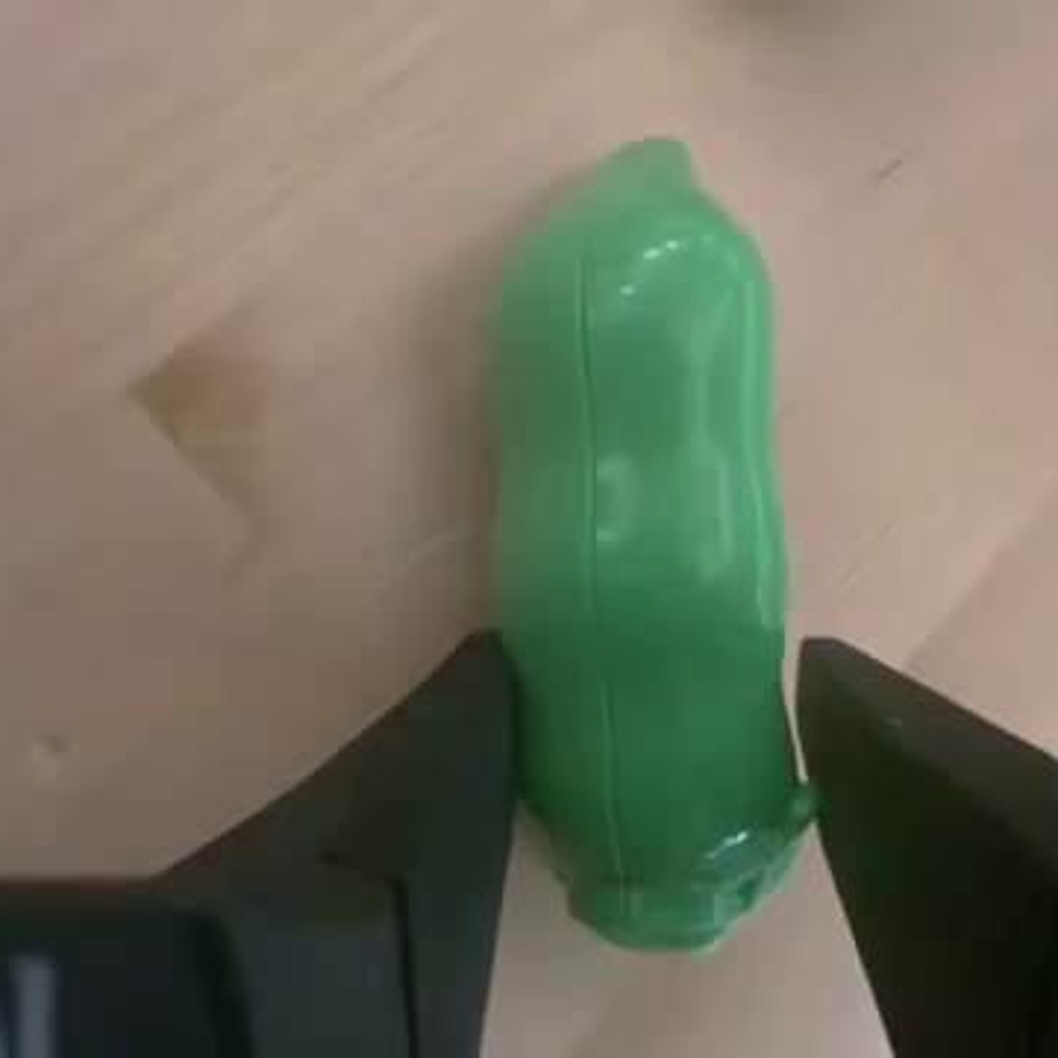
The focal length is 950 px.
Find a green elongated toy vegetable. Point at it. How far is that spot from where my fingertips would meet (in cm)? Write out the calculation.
Where the fingertips would meet: pixel (637, 684), depth ≈ 10.9 cm
Green elongated toy vegetable: pixel (630, 371), depth ≈ 8.9 cm
Ahead = object depth − fingertip depth = 8.9 − 10.9 = -2.0 cm
Right of the fingertips ≈ -0.3 cm
Down from the fingertips ≈ -3.3 cm
Straight-line distance = √(ahead² + right² + down²) = √((-2.0)² + (-0.3)² + (-3.3)²) = 3.9 cm
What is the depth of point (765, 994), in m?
0.134
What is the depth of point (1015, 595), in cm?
14.8
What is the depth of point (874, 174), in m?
0.130
